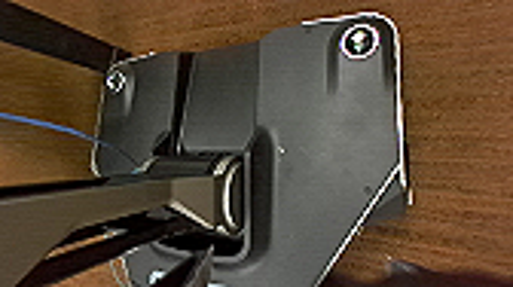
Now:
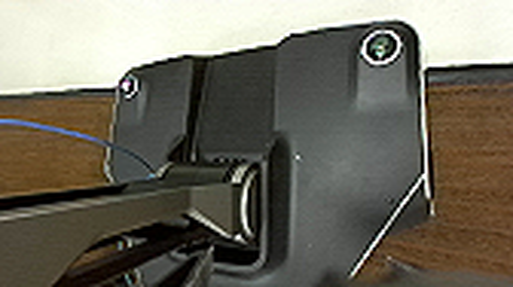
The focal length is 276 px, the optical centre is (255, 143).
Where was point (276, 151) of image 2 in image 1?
[258, 144]
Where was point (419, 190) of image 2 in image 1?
[395, 180]
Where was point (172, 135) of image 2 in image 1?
[157, 130]
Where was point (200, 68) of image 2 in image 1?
[185, 65]
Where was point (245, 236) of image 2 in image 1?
[228, 227]
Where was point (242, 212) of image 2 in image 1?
[224, 203]
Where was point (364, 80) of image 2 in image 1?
[343, 74]
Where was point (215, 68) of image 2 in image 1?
[200, 64]
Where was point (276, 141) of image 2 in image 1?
[258, 135]
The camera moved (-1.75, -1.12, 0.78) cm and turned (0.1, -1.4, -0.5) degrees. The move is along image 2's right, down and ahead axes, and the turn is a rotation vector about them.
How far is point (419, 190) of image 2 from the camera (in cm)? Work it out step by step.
Match in image 1: (395, 180)
Lens distortion: small
With the camera's turn undone = (395, 180) rotated by (-0.1, 1.4, 0.5) degrees = (403, 182)
Parallax in x = 403 − 419 = -16 px
Pixels from centre = 403 − 255 = 148 px
Depth = (focal length × move right − pixels from centre × move ahead) / parallax = (276 × (-1.75) − 148 × 0.78) / (-16) = (-483 − 115.44) / (-16) = -598.44 / (-16) = 37.4 cm
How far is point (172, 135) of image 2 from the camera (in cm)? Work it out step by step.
Match in image 1: (157, 130)
Lens distortion: small
With the camera's turn undone = (157, 130) rotated by (-0.1, 1.4, 0.5) degrees = (165, 130)
Parallax in x = 165 − 172 = -7 px, too small to triangulate
Depth by eye ≈ 57.2 cm
